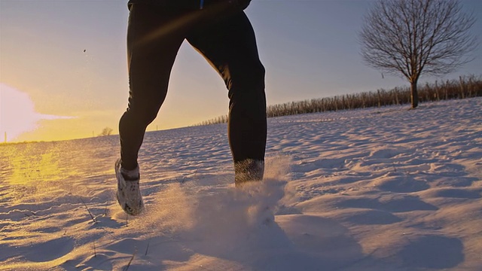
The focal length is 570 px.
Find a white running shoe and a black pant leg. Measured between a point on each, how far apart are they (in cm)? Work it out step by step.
White running shoe: pixel (129, 190), depth ≈ 278.2 cm
Black pant leg: pixel (147, 71), depth ≈ 263.5 cm
Offset across the image ≈ 57.5 cm
Depth offset = 278.2 − 263.5 = 14.7 cm
Distance = √(offset across the image² + depth offset²) = √(57.5² + 14.7²) = 59.3 cm
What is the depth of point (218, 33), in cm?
268.4
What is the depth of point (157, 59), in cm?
263.0
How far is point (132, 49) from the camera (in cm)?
264.6
